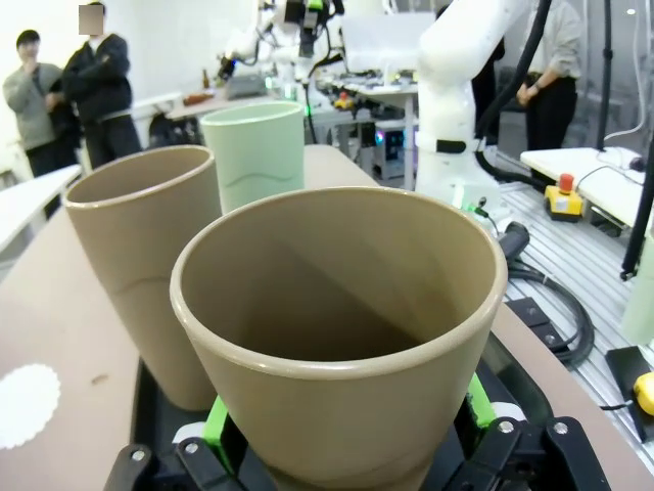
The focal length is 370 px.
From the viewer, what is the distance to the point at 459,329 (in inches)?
2.53

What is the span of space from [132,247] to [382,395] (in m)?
0.135

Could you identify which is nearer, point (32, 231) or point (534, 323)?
point (534, 323)

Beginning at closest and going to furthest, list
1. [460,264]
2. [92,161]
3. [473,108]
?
[460,264] < [473,108] < [92,161]

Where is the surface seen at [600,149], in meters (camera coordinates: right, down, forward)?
(0.920, -0.342, 0.979)

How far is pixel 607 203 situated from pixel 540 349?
639 millimetres

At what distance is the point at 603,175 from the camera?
78.5cm

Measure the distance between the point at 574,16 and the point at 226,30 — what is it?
405.0cm

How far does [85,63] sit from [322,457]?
8.208ft

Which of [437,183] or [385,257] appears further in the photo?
[437,183]

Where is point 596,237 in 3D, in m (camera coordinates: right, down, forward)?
(0.587, -0.030, 0.662)

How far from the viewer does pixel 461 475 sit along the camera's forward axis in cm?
7.4

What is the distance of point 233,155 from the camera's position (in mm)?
274

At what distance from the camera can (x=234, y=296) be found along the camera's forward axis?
0.112 metres

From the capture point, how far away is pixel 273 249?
0.119 metres

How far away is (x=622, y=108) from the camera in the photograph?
179.5 cm

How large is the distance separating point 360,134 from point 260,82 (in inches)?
24.98

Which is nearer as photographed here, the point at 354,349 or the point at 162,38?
the point at 354,349

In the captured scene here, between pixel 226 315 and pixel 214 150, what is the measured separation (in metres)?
0.206

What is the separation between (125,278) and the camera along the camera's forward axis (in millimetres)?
160

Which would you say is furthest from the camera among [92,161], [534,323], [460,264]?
[92,161]

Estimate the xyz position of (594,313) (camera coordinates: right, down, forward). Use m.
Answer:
(0.421, 0.097, 0.474)

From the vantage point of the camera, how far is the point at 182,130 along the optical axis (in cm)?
263.3
